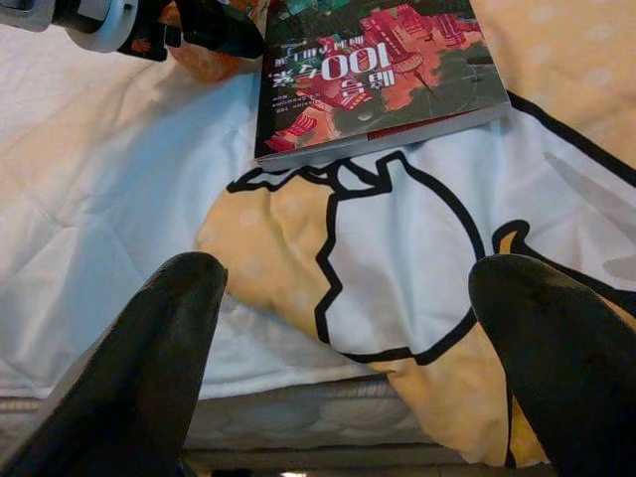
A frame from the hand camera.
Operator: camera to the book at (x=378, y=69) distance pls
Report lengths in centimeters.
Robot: 24.6 centimeters
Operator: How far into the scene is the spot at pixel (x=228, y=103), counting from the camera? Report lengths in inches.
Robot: 11.3 inches
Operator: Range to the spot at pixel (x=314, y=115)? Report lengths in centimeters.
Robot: 24.3 centimeters
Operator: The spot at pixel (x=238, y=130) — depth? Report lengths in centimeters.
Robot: 27.3 centimeters
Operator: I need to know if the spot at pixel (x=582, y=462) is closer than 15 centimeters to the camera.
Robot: yes
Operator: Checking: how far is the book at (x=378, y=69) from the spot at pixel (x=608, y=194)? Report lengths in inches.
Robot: 5.6 inches
